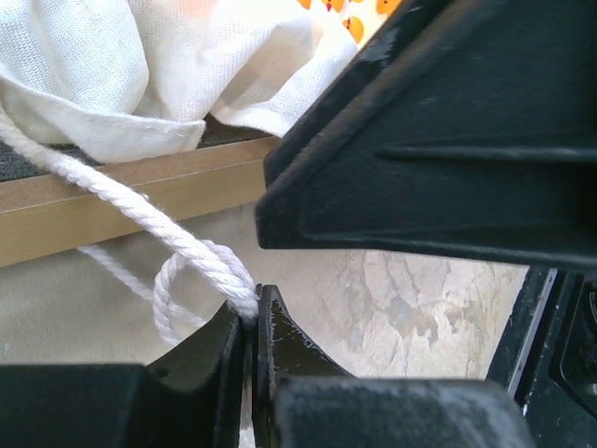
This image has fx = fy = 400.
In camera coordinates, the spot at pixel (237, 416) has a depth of 9.0 cm.
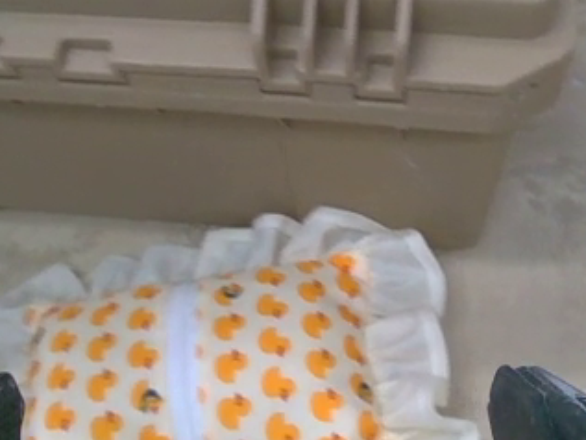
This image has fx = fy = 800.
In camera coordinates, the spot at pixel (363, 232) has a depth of 44.3 cm.
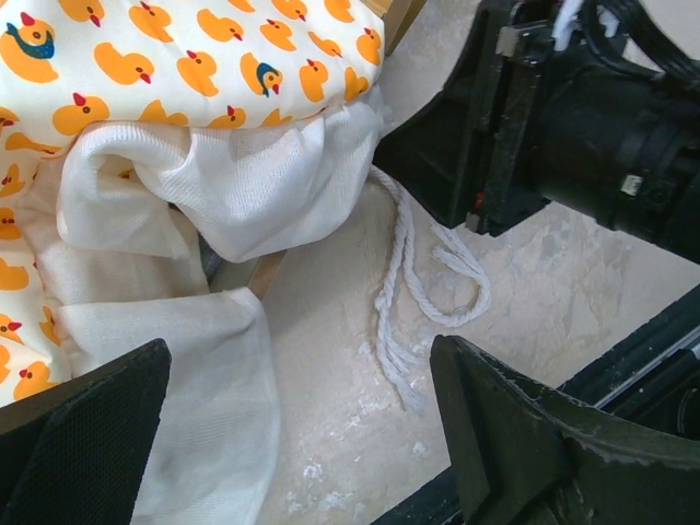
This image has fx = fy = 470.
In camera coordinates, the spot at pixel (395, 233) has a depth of 33.9 cm.
